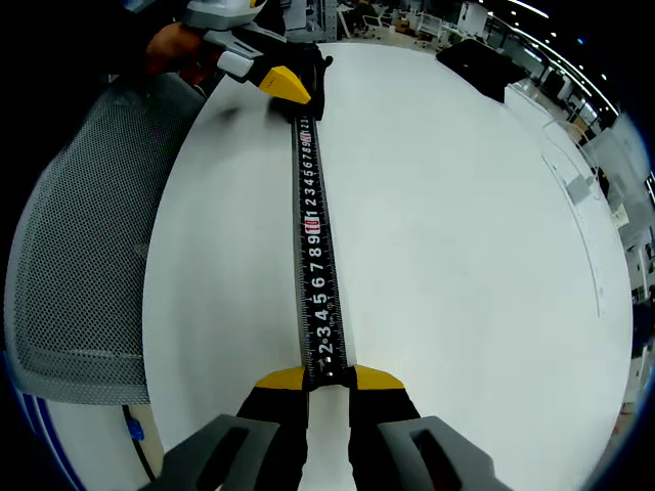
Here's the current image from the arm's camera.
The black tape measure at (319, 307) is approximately 2.3 centimetres in width.
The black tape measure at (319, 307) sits 11.9 centimetres from the camera.
